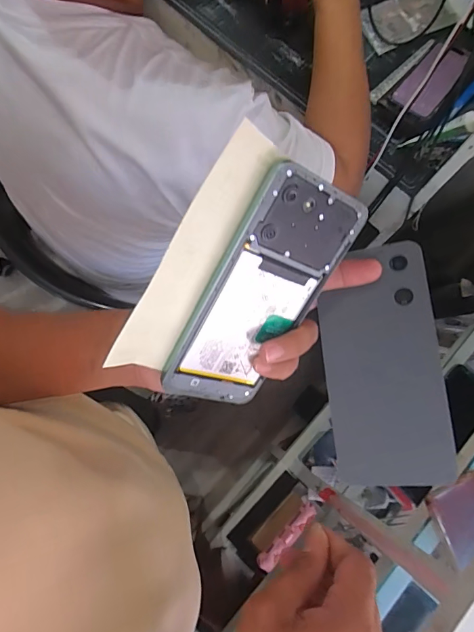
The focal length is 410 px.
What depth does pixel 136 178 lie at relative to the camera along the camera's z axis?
1.444ft

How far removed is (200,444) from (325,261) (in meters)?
1.20

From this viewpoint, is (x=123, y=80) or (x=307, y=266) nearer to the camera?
(x=307, y=266)

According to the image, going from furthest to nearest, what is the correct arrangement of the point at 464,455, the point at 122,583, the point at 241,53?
the point at 241,53, the point at 464,455, the point at 122,583

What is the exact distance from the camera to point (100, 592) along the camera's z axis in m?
0.21

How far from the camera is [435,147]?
1.925 ft

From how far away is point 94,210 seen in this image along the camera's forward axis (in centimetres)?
50.6

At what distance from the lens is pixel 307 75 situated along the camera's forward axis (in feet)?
1.93

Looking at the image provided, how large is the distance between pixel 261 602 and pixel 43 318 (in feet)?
0.79

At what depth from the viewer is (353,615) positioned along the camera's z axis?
22.3 cm

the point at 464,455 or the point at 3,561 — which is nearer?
the point at 3,561

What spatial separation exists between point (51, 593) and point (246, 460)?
1169mm

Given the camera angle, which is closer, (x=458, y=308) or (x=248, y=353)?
(x=248, y=353)

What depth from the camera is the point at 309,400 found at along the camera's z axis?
123.9cm

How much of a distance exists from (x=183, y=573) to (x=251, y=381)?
154 millimetres

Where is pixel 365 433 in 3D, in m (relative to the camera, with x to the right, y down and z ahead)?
(0.089, 0.081, 0.284)

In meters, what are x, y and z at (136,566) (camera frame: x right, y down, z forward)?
(-0.061, 0.153, 0.252)

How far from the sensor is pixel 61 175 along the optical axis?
0.49 metres

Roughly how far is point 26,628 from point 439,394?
10.03 inches

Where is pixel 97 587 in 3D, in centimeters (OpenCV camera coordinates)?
(-7.1, 13.8, 20.9)

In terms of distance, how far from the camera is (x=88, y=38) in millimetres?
377

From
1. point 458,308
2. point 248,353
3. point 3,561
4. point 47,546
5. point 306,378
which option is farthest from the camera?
point 306,378

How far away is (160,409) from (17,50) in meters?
1.07
